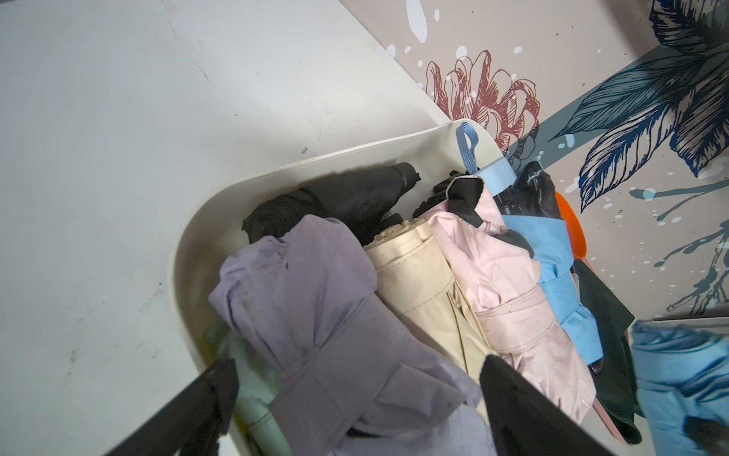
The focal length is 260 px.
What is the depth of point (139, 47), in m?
0.207
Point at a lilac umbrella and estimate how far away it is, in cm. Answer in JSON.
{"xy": [315, 316], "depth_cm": 10.9}
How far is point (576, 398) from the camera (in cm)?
17.6
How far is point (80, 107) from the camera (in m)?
0.171
